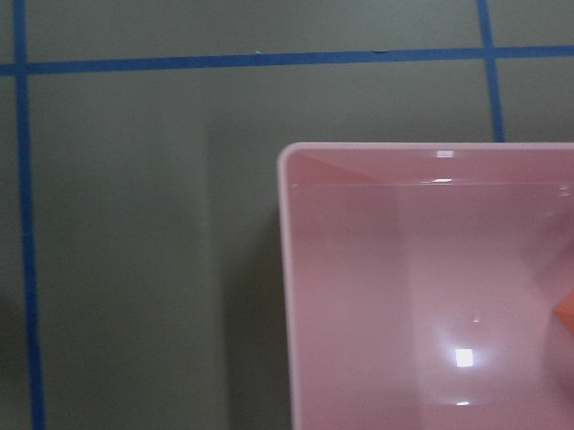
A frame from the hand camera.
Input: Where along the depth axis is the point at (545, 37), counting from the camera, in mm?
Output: 374 mm
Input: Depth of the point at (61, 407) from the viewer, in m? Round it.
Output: 0.34 m
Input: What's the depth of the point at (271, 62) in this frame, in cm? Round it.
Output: 37 cm
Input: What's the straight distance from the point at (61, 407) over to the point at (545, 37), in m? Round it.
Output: 0.51 m
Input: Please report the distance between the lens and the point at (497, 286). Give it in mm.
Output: 353 mm
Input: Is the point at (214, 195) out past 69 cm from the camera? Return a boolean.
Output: false
